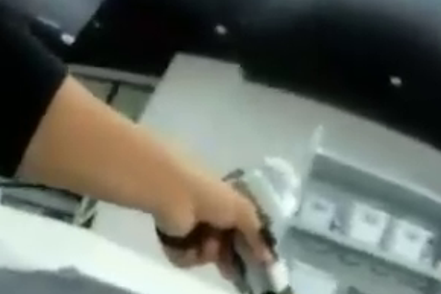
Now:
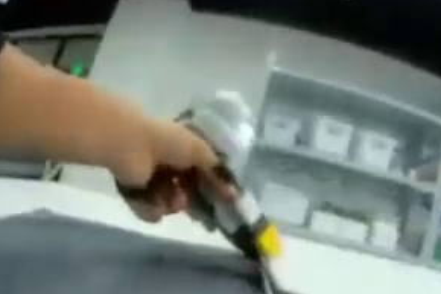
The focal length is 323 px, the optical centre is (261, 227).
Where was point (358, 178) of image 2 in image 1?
[387, 268]
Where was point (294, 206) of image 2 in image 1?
[321, 289]
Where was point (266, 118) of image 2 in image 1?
[306, 198]
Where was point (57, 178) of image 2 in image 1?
[90, 226]
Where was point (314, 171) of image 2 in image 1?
[345, 255]
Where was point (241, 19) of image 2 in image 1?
[290, 94]
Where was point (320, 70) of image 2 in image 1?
[361, 155]
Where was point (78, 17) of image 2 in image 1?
[136, 66]
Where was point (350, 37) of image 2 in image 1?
[393, 123]
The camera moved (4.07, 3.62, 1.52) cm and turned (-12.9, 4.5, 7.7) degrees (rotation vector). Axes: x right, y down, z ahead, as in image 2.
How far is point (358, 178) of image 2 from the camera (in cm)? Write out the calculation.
Same point in image 1: (387, 268)
Lens distortion: too large to triangulate
Depth ≈ 280.9 cm
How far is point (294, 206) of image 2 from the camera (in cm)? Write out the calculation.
Same point in image 1: (321, 289)
Lens distortion: small
Corrected for the turn = (321, 289) rotated by (12.9, -4.5, -7.7) degrees = (297, 209)
Shift in x = 297 - 294 = 3 px, too small to triangulate
Depth ≈ 245.1 cm
